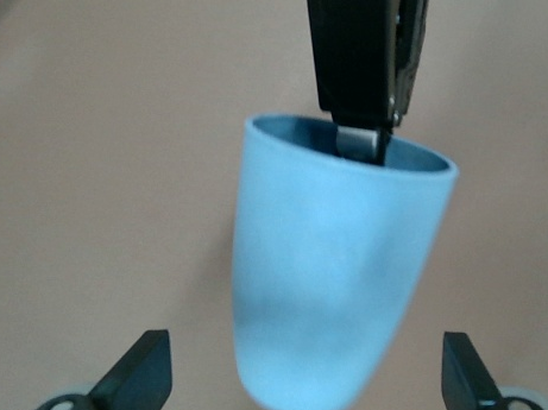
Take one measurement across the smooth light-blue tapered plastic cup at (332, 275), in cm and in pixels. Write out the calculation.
Real span ≈ 12.2 cm
Edges: (233, 252), (411, 294)
Apparent span = √((411 - 233)² + (294 - 252)²) = 183 px
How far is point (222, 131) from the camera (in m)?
0.609
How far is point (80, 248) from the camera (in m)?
0.568
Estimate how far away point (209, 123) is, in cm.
60.9
